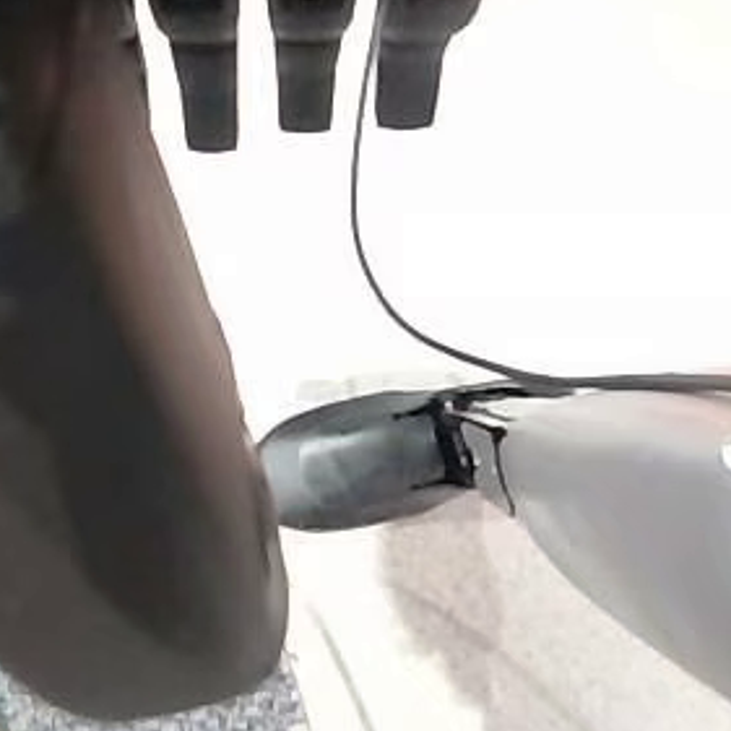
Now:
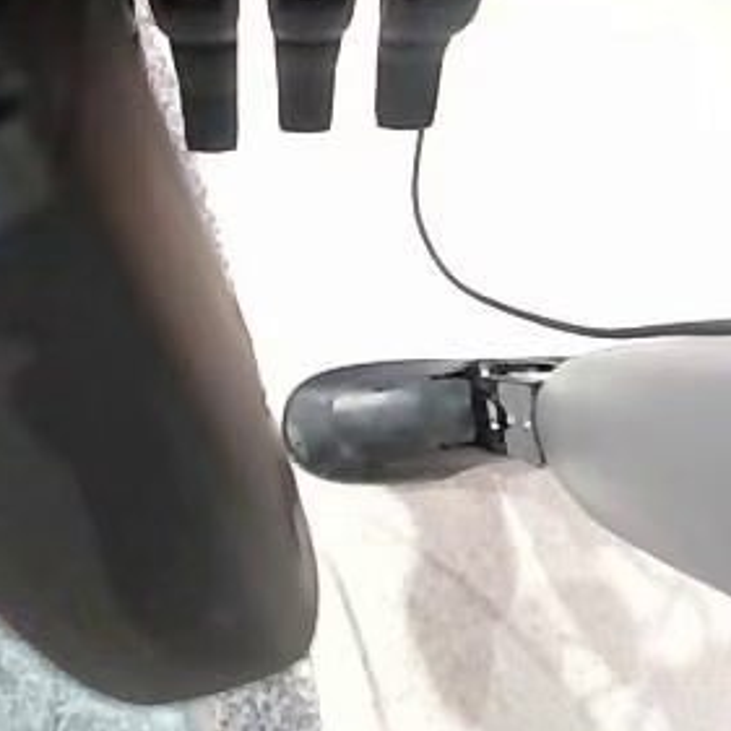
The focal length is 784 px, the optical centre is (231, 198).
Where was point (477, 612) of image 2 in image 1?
[468, 646]
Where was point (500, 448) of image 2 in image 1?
[471, 485]
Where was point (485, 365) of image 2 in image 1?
[447, 397]
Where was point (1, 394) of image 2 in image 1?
on the gripper
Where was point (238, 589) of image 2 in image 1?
on the gripper
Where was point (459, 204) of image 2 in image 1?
[408, 227]
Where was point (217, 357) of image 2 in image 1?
on the gripper
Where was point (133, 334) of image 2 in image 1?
on the gripper
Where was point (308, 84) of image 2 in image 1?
on the gripper
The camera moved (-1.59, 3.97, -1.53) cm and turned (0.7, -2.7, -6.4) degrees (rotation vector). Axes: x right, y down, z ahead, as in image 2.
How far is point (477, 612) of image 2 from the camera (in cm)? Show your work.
In image 1: (468, 646)
Lens distortion: small
Corrected for the turn = (468, 646) rotated by (-0.7, 2.7, 6.4) degrees = (457, 692)
Parallax in y = 692 - 612 = 80 px
Pixels from centre = 692 - 198 = 494 px
Depth = (focal length * move down - pixels from centre * move ahead) / parallax = (784 * 3.97 - 494 * (-1.53)) / 80 = (3112.48 - (-755.82)) / 80 = 3868.3 / 80 = 48.4 cm
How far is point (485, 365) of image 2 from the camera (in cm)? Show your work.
In image 1: (447, 397)
Lens distortion: small
Corrected for the turn = (447, 397) rotated by (-0.7, 2.7, 6.4) degrees = (463, 435)
Parallax in y = 435 - 365 = 70 px
Pixels from centre = 435 - 198 = 237 px
Depth = (focal length * move down - pixels from centre * move ahead) / parallax = (784 * 3.97 - 237 * (-1.53)) / 70 = (3112.48 - (-362.61)) / 70 = 3475.09 / 70 = 49.6 cm
